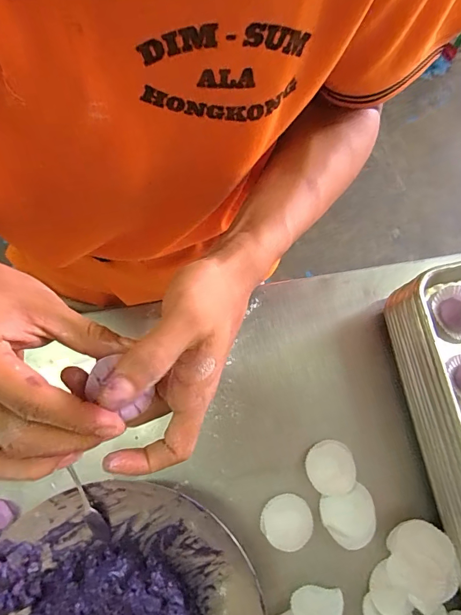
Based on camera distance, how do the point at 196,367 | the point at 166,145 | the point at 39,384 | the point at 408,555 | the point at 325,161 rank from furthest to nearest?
the point at 408,555, the point at 325,161, the point at 166,145, the point at 196,367, the point at 39,384

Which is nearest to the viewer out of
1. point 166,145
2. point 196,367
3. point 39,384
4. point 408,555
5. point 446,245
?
point 39,384

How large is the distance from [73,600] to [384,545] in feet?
1.134

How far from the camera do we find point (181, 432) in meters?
0.225

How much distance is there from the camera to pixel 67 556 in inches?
17.21

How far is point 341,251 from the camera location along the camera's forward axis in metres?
1.489

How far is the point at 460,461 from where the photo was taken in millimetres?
372

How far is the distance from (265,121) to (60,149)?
13.0cm

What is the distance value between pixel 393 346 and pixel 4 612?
51.8 centimetres

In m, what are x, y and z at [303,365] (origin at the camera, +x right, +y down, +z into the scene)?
(0.097, 0.077, 0.510)

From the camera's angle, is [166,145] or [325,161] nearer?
[166,145]

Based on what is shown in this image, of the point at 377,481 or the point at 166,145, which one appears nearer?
the point at 166,145

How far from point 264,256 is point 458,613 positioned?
1.533 ft

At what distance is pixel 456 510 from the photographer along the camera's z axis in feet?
1.287

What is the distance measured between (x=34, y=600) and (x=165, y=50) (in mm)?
520

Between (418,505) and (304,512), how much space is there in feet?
0.440

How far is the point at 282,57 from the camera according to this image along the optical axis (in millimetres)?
227

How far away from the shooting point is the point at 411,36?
26.6cm

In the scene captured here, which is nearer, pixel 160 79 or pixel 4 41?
pixel 4 41

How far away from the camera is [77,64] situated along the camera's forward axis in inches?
8.24

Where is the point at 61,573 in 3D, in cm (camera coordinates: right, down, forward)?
(-18.7, 29.7, 42.9)

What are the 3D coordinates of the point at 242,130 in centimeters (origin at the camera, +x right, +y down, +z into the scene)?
(0.8, -11.6, 26.8)

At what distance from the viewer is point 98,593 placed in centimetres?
40.2
